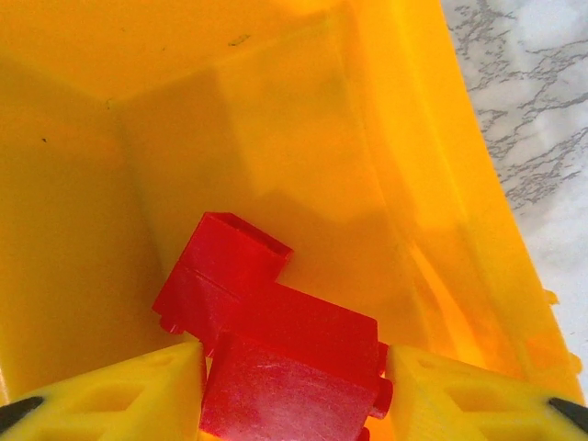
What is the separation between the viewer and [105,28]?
0.113 metres

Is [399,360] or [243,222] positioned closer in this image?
[399,360]

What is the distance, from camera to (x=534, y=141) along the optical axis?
141 millimetres

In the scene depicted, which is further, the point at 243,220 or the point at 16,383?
the point at 243,220

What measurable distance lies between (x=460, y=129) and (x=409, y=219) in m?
0.056

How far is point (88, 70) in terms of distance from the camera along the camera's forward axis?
0.130m

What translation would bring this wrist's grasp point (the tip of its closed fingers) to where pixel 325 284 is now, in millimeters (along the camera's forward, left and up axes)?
(56, -13, 11)

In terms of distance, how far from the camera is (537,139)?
0.141m

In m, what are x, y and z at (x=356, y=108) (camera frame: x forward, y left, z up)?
(0.144, -0.025, 0.046)

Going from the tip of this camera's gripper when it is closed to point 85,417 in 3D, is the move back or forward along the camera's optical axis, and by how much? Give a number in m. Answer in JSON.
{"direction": "back", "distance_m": 0.034}

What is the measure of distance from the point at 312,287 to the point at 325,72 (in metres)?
0.088

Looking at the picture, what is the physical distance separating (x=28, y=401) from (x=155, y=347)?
0.079m

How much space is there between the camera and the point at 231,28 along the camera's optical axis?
13.3 centimetres

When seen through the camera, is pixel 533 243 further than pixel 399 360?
Yes

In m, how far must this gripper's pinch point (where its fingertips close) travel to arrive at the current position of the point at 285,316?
0.012

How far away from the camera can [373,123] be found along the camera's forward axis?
0.132 metres

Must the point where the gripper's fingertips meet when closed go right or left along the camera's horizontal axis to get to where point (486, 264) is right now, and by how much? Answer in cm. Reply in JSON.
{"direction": "right", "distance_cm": 4.0}

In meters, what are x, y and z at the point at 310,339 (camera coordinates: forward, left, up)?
(0.088, -0.004, -0.028)

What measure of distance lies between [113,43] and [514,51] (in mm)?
149

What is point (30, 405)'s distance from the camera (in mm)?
62

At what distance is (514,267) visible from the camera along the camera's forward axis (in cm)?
7.4

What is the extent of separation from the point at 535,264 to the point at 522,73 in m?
0.076

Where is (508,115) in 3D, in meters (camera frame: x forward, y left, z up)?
(0.142, -0.085, 0.043)

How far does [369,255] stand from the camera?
14.7cm

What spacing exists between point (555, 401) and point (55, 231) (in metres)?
0.131
